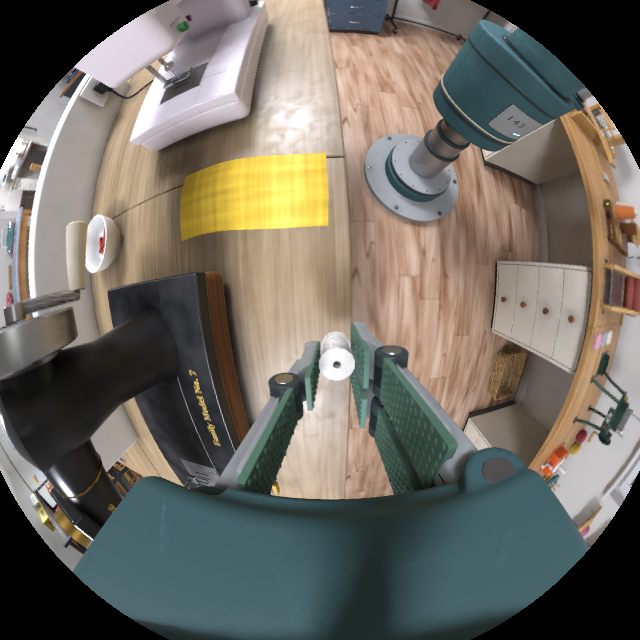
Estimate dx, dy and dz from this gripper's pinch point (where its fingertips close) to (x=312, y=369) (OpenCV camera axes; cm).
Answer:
(-1.8, -0.4, -3.4)

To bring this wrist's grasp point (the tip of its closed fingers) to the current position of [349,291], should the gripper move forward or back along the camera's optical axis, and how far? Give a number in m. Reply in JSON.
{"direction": "forward", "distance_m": 0.072}

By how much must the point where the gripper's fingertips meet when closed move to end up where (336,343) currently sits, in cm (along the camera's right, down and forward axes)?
(0.1, -1.6, 1.2)

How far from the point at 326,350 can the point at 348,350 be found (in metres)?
0.021

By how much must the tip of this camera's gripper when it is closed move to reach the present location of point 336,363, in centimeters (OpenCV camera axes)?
(0.1, 0.1, 1.0)

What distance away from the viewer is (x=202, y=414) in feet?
0.706

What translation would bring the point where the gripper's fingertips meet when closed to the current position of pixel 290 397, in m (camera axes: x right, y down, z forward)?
(-0.029, 0.005, -0.063)

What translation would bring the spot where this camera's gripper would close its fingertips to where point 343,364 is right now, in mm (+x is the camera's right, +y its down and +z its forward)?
(6, 0, 0)

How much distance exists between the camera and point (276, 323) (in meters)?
0.256

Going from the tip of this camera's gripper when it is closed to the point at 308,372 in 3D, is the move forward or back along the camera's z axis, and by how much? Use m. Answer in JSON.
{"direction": "back", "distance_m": 0.038}

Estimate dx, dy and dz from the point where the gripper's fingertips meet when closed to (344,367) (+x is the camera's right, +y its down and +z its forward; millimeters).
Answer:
(7, 2, 0)

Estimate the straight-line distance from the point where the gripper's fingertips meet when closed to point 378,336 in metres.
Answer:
1.023

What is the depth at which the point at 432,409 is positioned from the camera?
0.206ft

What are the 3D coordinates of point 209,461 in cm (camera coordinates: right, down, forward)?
(-16.5, 21.1, 23.9)

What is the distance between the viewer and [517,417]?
1008 millimetres

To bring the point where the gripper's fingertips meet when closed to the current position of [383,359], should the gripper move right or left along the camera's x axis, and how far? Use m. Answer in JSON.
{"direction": "right", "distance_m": 0.020}

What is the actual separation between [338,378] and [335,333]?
1.95 inches

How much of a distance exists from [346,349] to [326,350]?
16 mm

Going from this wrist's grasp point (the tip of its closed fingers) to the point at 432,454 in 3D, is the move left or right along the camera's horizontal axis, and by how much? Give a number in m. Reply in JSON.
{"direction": "right", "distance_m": 0.023}

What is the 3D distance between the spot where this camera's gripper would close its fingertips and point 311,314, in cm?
9.4
